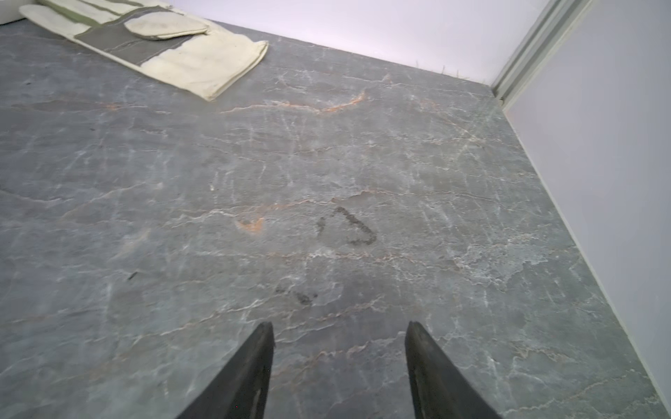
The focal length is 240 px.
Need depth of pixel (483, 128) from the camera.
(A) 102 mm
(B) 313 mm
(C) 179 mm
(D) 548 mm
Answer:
(B)
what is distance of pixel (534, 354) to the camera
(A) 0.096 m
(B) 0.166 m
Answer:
(B)
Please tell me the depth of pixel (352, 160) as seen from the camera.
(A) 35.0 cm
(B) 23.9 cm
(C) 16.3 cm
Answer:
(B)
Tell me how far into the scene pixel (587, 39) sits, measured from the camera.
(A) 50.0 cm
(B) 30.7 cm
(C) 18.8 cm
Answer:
(B)
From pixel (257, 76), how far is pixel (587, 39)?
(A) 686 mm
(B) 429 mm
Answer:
(B)
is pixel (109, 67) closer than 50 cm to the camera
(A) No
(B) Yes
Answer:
(B)
